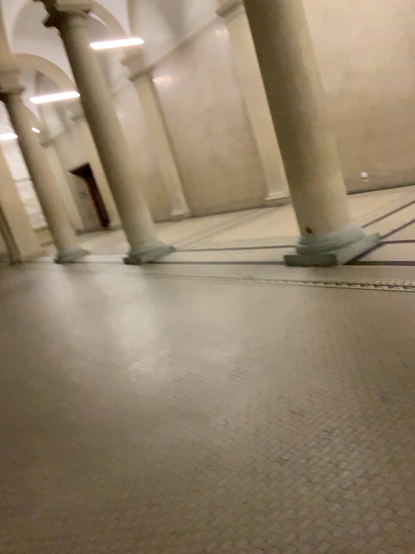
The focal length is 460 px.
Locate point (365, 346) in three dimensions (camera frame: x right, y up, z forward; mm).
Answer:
(921, -436, 2670)

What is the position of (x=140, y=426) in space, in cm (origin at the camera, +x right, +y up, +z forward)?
(-36, -84, 249)

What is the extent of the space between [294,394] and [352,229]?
2.91m

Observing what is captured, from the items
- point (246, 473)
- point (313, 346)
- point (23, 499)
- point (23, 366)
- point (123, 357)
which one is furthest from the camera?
point (23, 366)

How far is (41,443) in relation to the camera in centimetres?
260

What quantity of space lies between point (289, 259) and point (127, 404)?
2603 millimetres

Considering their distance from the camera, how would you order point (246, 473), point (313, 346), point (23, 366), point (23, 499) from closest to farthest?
1. point (246, 473)
2. point (23, 499)
3. point (313, 346)
4. point (23, 366)

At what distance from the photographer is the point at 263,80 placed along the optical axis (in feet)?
14.4

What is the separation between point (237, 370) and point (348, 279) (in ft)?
5.13

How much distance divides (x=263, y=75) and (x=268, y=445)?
3.52 meters

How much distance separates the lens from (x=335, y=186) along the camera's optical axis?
15.4 feet

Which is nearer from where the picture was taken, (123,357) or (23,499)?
(23,499)

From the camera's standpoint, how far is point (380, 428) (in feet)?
6.37

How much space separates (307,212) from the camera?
470cm

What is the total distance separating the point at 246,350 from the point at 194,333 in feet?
2.27

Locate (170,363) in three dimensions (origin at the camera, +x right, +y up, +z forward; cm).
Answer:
(-25, -65, 322)

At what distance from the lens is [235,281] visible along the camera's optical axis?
4746 millimetres

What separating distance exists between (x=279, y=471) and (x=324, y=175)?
3390 millimetres

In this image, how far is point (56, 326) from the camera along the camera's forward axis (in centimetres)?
485

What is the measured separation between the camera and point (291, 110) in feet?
14.5

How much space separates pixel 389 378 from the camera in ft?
7.50

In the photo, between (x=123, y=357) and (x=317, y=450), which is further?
(x=123, y=357)

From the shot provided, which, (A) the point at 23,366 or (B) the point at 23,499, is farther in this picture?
(A) the point at 23,366
